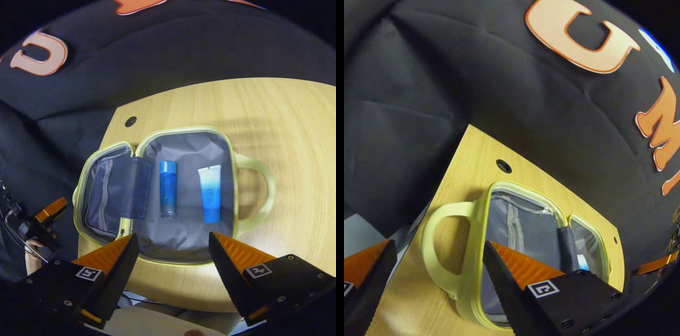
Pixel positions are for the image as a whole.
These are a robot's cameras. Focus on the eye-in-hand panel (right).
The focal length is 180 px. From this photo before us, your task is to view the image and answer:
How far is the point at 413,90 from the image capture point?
1.406 ft

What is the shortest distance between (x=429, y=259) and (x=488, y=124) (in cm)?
50.1

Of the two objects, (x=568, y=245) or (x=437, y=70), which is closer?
(x=568, y=245)

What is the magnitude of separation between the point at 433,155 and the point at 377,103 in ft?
1.012

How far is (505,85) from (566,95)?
0.601ft

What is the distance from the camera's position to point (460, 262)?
0.200 m

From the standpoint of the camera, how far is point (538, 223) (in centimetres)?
36.4

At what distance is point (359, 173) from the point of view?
0.495 meters

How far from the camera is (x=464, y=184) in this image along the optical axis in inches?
13.85

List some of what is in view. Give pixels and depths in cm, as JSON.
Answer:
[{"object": "pale handle", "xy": [442, 249], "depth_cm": 19.8}]

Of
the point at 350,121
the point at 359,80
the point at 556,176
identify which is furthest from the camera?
the point at 556,176

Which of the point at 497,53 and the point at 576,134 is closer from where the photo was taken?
the point at 497,53

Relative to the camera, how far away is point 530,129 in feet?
1.875

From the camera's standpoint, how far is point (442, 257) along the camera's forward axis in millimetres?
188

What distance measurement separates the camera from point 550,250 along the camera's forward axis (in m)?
0.325

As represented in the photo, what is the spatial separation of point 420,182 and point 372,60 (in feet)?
1.922

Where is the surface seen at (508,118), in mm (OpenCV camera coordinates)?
(-4, -175, 549)

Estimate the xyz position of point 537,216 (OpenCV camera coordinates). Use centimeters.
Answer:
(6.3, 11.7, 38.1)
